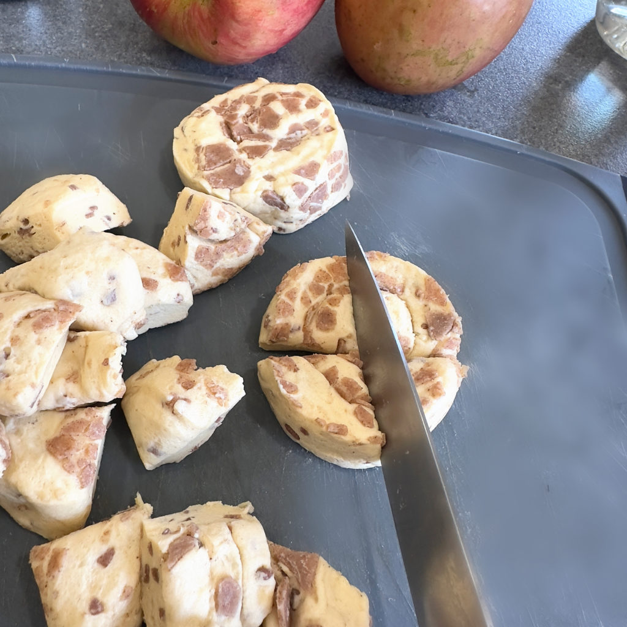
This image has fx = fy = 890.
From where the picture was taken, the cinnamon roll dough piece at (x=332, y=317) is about 301 millimeters away.
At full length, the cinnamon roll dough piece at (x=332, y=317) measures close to 64 millimeters.
